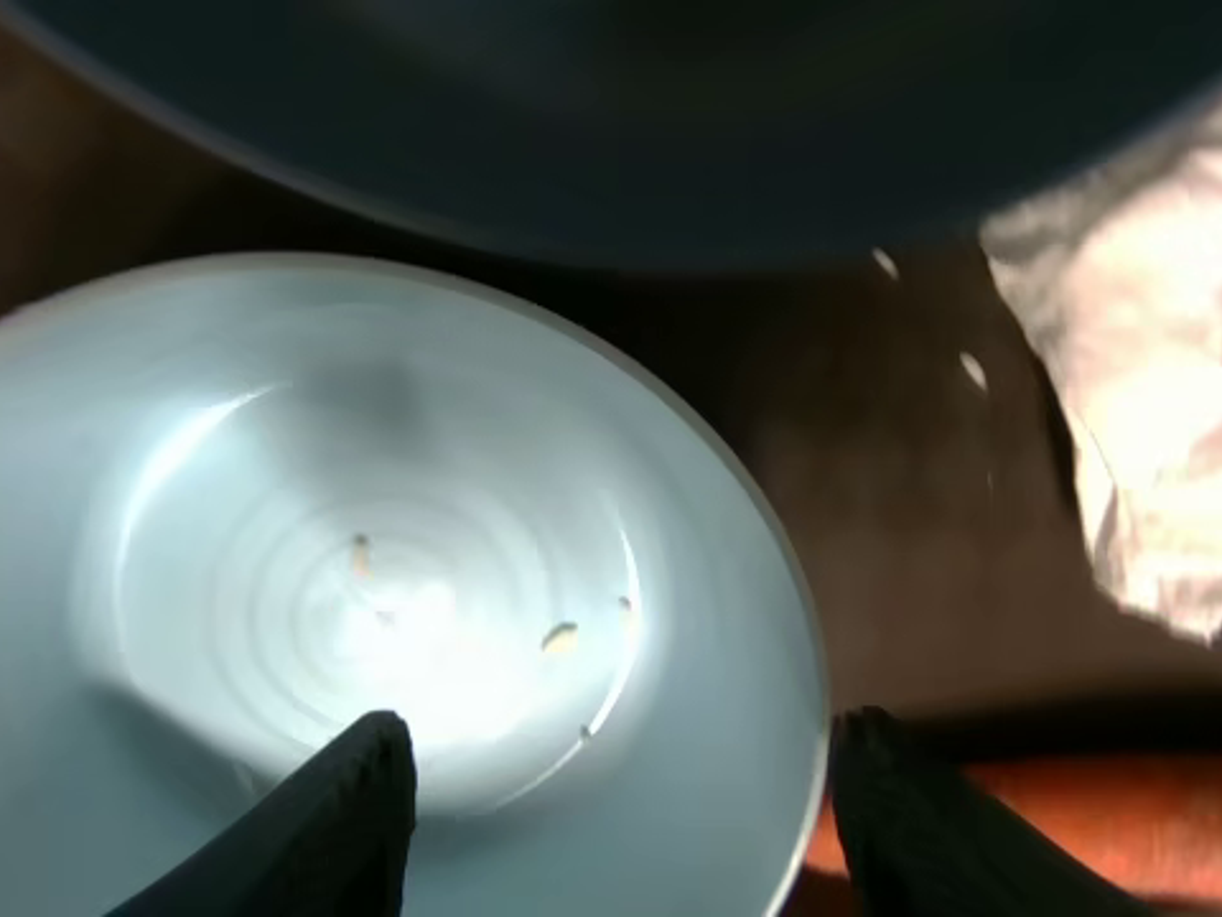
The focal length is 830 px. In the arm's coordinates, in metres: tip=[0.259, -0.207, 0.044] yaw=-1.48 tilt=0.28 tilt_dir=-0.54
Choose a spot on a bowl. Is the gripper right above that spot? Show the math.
Bowl: at (281, 495)
Spot straight below the gripper: (572, 599)
Error right in the image ≈ -0.045 m
Error up in the image ≈ 0.019 m
Image right, in the arm's axes = (cos(yaw), sin(yaw)) = (cos(-1.48), sin(-1.48)) = (0.091, -0.996)
Image up, in the arm's axes = (-sin(yaw), cos(yaw)) = (0.996, 0.091)
Move = error right × image right + error up × image up = -0.045 × (0.091, -0.996) + 0.019 × (0.996, 0.091) = (0.015, 0.047) m
New position = tip + move = (0.259, -0.207) + (0.015, 0.047) = (0.274, -0.160) m
Length of the move = √(0.015² + 0.047²) = 0.049 m
Lined up (within 0.02 m)? 0.049 ≥ 0.02, so no
